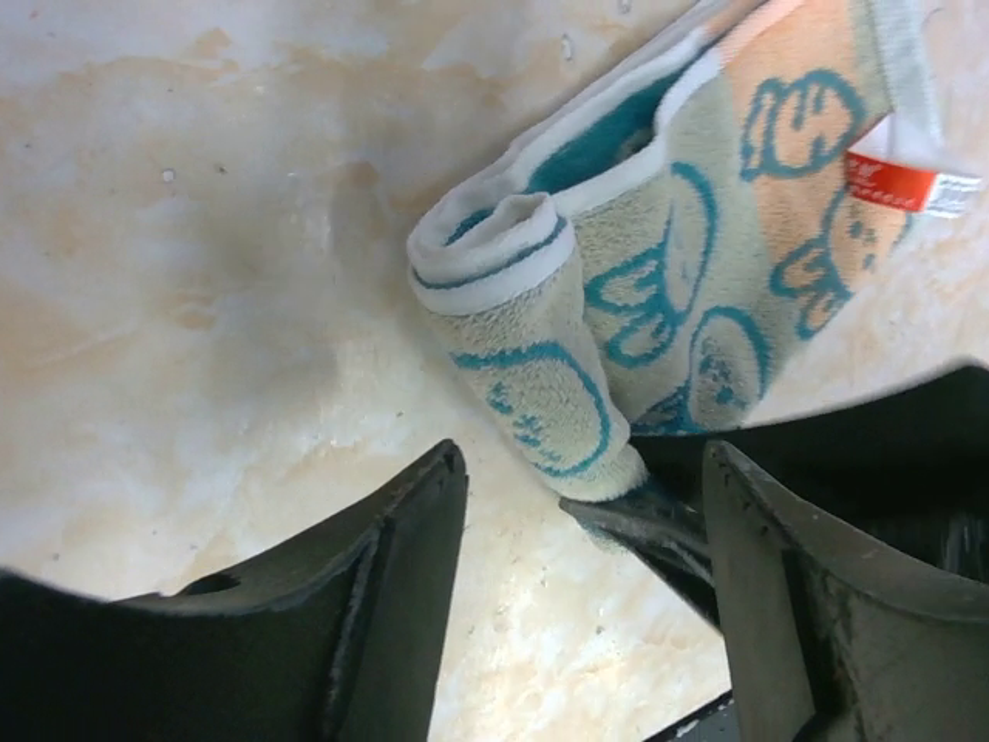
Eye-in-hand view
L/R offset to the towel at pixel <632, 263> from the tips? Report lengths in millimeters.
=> right 14 millimeters
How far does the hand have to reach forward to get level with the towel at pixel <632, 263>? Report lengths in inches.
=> 2.7 inches
